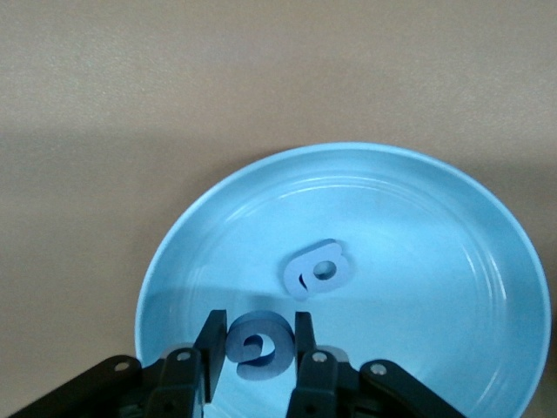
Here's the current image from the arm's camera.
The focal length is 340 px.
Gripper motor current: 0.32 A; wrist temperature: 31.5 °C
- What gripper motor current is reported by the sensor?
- 0.32 A
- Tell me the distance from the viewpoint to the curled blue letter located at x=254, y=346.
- around 150 mm
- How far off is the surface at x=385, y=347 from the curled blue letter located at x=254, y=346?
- around 77 mm
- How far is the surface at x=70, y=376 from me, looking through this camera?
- around 198 mm
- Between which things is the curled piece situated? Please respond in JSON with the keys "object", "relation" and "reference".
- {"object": "curled piece", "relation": "between", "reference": "gripper fingers"}
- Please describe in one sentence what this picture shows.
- The picture shows two small blue character-shaped pieces at a round light blue plate on a beige surface, with the black fingers of a gripper on either side of the curled piece.
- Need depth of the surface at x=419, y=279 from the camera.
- around 172 mm
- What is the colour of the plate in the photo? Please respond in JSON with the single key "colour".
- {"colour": "light blue"}
